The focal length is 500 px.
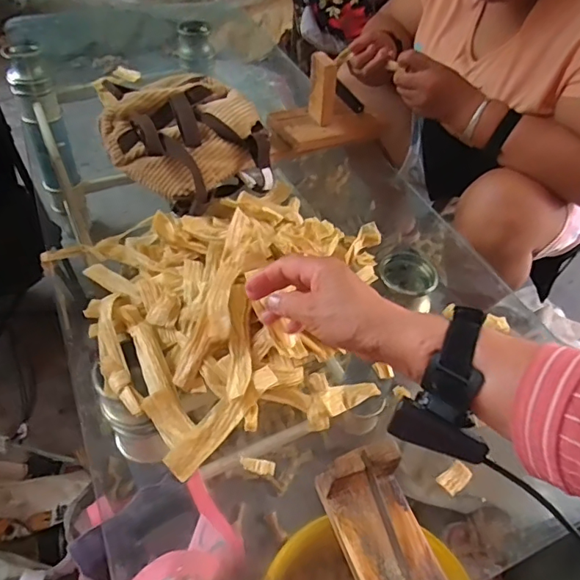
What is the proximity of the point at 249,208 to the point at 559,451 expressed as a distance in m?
0.421

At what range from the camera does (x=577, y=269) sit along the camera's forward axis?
127.5 cm

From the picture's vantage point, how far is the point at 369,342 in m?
0.364

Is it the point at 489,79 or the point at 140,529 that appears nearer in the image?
the point at 140,529

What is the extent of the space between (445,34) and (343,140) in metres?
0.307

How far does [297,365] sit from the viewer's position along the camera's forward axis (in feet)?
1.627

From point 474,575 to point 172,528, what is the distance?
18.74 inches

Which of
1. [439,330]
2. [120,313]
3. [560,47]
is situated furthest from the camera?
[560,47]

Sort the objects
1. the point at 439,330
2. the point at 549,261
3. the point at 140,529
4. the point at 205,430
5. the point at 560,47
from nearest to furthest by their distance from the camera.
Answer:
the point at 439,330
the point at 205,430
the point at 140,529
the point at 560,47
the point at 549,261

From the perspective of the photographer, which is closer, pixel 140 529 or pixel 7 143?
pixel 140 529

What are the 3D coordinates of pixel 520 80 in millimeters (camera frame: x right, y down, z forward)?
(341, -311, 741)

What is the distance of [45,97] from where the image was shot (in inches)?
38.15

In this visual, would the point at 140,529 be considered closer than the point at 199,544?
No

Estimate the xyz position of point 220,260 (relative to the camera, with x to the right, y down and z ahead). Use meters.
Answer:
(-0.075, -0.032, 0.540)

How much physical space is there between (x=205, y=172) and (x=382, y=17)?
0.613 meters

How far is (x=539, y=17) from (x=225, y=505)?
2.892ft

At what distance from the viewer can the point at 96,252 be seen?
57.2 cm

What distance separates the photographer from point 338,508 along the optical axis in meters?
0.397

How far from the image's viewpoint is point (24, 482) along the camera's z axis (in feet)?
2.318

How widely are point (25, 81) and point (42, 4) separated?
3.954ft

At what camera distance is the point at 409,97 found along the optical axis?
758 millimetres

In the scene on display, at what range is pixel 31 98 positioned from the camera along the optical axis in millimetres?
952

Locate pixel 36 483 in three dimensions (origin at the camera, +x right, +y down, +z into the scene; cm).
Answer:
(-36.1, 27.6, 71.2)
